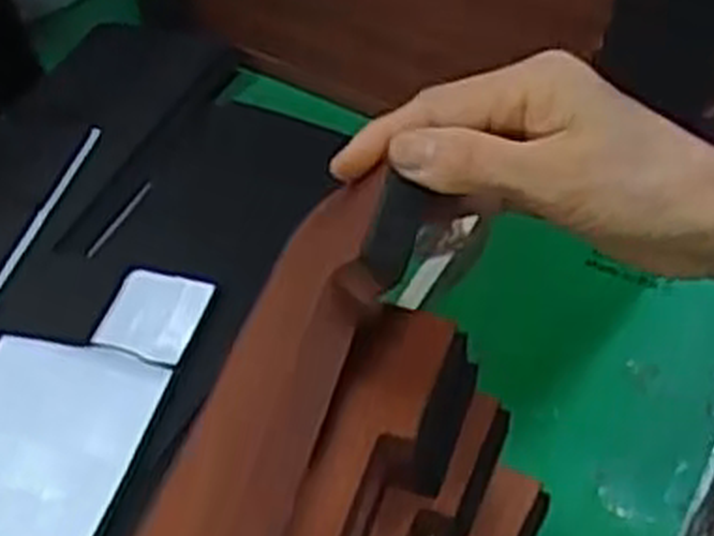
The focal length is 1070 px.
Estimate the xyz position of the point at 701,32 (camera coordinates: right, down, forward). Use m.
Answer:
(0.141, -0.097, 0.448)

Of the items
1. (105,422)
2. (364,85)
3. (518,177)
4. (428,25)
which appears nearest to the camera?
(518,177)

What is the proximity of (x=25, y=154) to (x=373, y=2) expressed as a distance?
20.6 centimetres

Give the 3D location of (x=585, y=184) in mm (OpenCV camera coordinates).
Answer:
(68, -25, 324)

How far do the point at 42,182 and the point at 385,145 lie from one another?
27.3cm

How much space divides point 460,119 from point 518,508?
17.4 cm

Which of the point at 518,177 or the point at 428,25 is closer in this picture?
the point at 518,177

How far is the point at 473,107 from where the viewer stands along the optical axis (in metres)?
0.339

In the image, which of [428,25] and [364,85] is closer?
[428,25]

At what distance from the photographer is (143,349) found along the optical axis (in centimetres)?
47.2

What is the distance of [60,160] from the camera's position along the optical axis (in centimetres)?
56.4

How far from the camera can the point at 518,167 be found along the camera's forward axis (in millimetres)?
328

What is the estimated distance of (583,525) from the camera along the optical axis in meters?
0.439

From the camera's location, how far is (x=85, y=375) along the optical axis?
0.466 meters

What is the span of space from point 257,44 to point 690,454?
328mm

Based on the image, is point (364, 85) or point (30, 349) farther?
point (364, 85)

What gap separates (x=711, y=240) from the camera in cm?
33.3

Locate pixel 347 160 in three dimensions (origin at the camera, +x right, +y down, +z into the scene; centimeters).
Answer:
(-0.3, -3.5, 34.8)

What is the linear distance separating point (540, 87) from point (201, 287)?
0.217 m

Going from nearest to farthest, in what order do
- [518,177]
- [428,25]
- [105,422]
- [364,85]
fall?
1. [518,177]
2. [105,422]
3. [428,25]
4. [364,85]

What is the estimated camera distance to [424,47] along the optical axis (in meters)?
0.557

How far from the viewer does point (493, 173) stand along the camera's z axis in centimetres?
32.7

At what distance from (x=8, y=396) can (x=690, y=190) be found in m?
0.299
